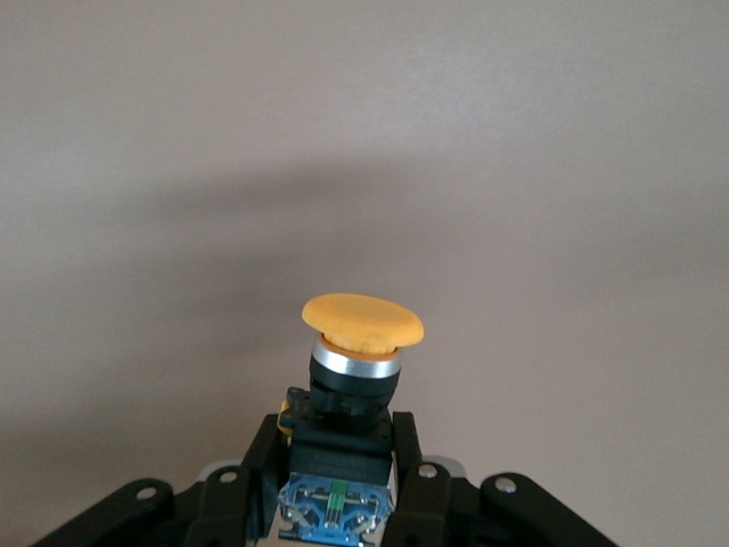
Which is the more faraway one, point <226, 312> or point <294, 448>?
Point <226, 312>
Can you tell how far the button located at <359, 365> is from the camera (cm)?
12.9 cm
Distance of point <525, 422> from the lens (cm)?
39.9 cm
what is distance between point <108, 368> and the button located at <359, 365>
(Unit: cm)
34.9 cm
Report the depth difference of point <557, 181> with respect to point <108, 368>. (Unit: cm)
-5.1 cm
